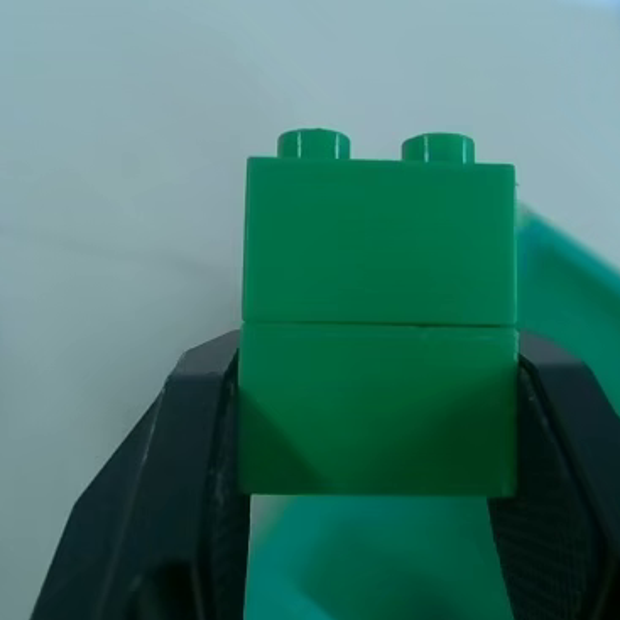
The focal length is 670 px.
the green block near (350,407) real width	2 centimetres
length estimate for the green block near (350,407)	3 centimetres
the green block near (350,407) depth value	8 centimetres
